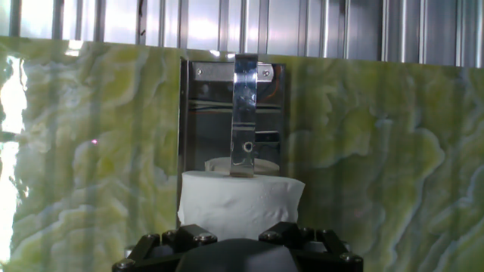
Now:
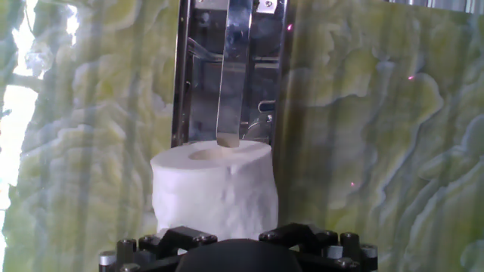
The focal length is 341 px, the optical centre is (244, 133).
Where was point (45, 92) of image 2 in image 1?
[45, 174]
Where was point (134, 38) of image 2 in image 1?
[133, 114]
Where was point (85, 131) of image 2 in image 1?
[86, 211]
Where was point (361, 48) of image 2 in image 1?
[359, 108]
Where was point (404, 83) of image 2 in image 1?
[404, 139]
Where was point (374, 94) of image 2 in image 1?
[376, 152]
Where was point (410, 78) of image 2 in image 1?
[409, 133]
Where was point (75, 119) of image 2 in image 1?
[76, 200]
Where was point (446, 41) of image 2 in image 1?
[441, 95]
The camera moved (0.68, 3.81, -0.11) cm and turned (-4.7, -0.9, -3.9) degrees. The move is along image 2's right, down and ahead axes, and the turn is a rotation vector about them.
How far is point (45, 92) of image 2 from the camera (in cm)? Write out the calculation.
In image 1: (45, 174)
Lens distortion: small
Without the rotation = (45, 174) rotated by (4.7, 0.9, 3.9) degrees = (52, 132)
Shift in y = 132 − 92 = 40 px
Pixels from centre = 132 − 133 = -1 px
Depth = (focal length × move down − pixels from centre × move ahead) ÷ shift = (341 × 3.81 − (-1) × (-0.11)) ÷ 40 = (1299.21 − 0.11) ÷ 40 = 1299.1 ÷ 40 = 32.5 cm
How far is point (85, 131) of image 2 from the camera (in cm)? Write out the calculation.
In image 1: (86, 211)
Lens distortion: small
Without the rotation = (86, 211) rotated by (4.7, 0.9, 3.9) degrees = (91, 171)
Shift in y = 171 − 131 = 40 px
Pixels from centre = 171 − 133 = 38 px
Depth = (focal length × move down − pixels from centre × move ahead) ÷ shift = (341 × 3.81 − 38 × (-0.11)) ÷ 40 = (1299.21 − (-4.18)) ÷ 40 = 1303.39 ÷ 40 = 32.6 cm
